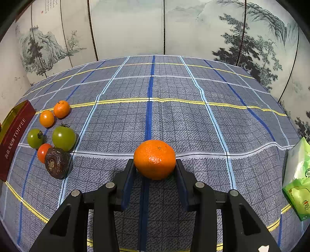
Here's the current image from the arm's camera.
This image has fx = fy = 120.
| distance the surface at (182, 72) to the surface at (130, 171) | 11.4 in |
| distance the surface at (102, 39) to the worktop seen at (193, 120) | 33.5 in |
| distance the surface at (238, 99) to the mandarin seen at (154, 159) | 9.5 in |
| distance the surface at (106, 148) to the surface at (203, 102) | 7.0 in |
